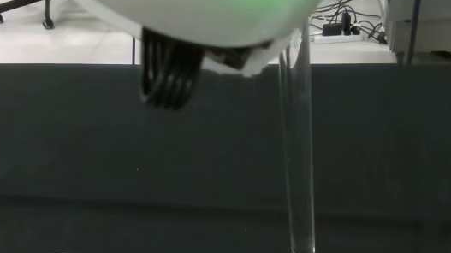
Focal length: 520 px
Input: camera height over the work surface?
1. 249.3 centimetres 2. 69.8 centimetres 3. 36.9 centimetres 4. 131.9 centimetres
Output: 3. 36.9 centimetres
